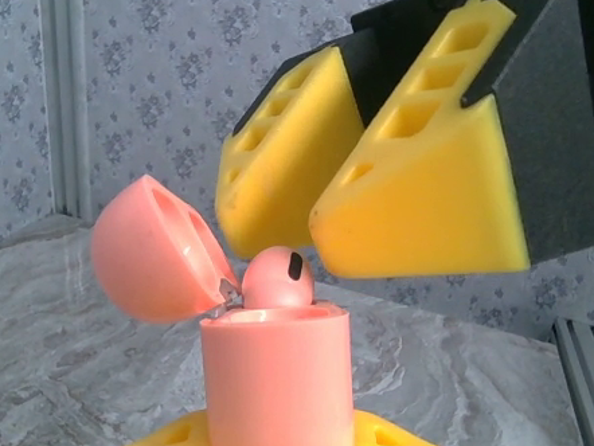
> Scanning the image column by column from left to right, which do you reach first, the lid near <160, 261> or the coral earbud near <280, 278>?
the lid
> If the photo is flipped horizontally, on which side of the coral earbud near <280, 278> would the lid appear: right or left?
right
